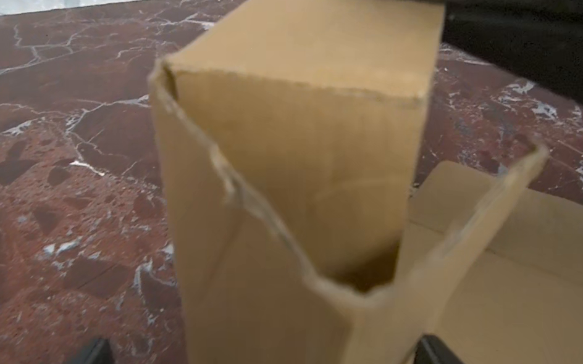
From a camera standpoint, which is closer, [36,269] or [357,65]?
[357,65]

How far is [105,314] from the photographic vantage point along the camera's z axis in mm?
204

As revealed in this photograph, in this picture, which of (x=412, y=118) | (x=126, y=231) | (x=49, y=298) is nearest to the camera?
(x=412, y=118)

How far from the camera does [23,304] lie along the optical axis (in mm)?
203

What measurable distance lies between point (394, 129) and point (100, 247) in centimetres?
20.7

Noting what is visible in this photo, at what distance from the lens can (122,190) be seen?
0.857 feet

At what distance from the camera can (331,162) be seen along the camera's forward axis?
0.075 meters

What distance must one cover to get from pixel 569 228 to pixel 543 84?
0.761 feet

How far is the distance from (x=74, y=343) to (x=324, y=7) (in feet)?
0.589

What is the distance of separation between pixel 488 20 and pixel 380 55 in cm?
2.4

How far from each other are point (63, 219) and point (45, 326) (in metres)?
0.063

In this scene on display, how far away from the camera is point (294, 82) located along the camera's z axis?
71 millimetres

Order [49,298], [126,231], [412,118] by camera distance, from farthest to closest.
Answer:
[126,231]
[49,298]
[412,118]

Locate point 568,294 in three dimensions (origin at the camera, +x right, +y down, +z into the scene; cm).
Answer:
(14.4, 5.3, 23.8)

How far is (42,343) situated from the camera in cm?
19.1

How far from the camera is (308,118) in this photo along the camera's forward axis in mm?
73

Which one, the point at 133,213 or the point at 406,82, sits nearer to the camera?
the point at 406,82

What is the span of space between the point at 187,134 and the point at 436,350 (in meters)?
0.066

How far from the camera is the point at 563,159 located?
1.112 ft

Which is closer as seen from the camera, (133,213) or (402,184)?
(402,184)

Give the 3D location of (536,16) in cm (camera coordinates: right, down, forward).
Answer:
(4.5, -2.9, 7.6)

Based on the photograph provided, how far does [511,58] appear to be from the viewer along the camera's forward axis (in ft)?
0.276

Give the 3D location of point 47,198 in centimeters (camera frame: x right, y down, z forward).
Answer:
(-15.0, 0.9, 25.0)
